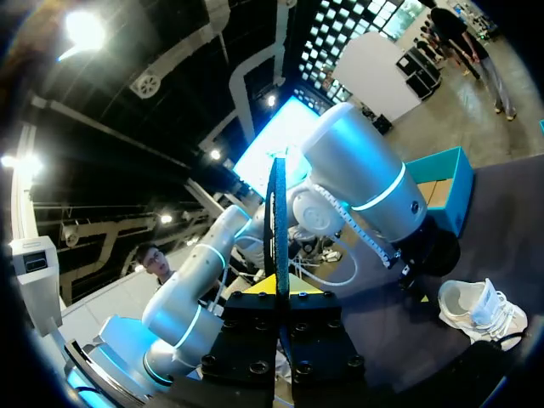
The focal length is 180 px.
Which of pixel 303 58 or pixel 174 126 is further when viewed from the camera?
pixel 303 58

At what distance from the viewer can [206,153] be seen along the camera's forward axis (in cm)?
581.7

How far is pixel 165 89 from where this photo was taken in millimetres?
3054

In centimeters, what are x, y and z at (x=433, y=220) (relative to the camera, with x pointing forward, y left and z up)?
(20.7, -23.5, -1.8)

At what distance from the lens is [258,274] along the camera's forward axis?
3.778 meters

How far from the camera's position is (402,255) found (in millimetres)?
230

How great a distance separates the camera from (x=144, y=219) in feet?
16.475

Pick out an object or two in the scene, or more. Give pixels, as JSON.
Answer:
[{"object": "shoe", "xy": [481, 310]}, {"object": "insole", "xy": [277, 212]}]

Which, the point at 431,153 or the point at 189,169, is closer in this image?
the point at 431,153

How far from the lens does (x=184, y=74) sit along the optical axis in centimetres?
313.9

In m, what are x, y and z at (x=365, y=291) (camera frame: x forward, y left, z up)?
(0.590, -0.318, -0.322)

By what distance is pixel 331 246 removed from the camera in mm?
2977

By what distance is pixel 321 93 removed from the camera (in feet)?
18.922

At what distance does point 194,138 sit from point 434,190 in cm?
612.8

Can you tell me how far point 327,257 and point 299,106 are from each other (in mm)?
2183

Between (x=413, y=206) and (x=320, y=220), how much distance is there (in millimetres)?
150

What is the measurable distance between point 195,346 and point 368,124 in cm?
45.7

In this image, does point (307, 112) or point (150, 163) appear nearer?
point (307, 112)
